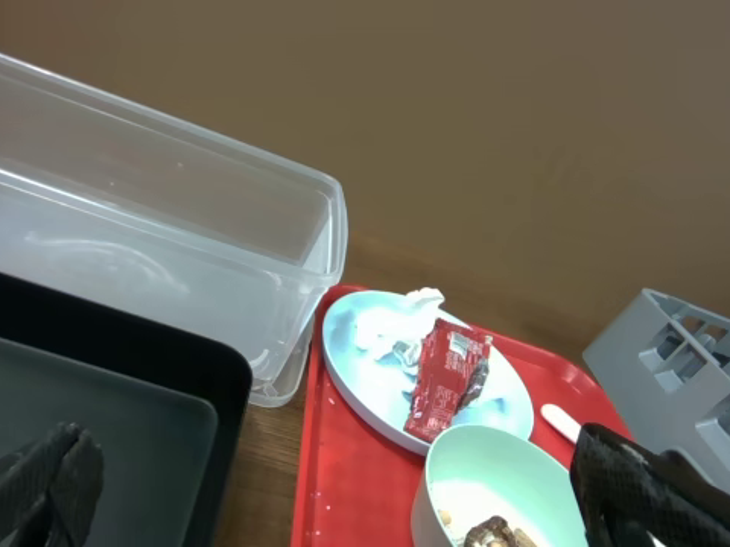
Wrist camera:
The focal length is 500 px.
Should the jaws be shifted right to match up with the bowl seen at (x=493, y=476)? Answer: Yes
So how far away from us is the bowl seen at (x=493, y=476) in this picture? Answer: About 12.5 inches
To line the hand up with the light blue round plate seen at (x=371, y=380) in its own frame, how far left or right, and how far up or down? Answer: Right: 1.0 inches, then down: 6.7 inches
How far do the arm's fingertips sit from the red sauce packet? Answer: About 12.5 inches
